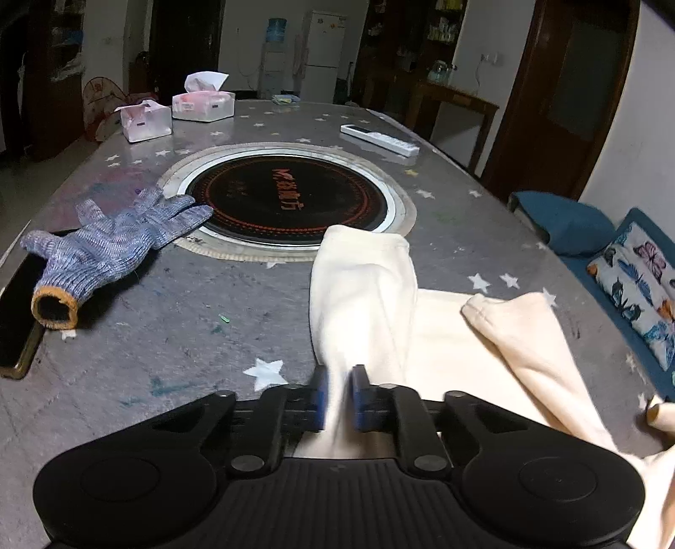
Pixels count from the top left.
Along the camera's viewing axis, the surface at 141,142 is 41.8 cm out.
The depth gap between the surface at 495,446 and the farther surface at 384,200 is 29.9 cm.
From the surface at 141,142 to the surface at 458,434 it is 59.3 cm.
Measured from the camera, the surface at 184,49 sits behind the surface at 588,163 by 156.1 cm.
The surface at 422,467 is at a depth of 5.8 cm.
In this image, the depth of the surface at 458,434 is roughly 7.6 cm.
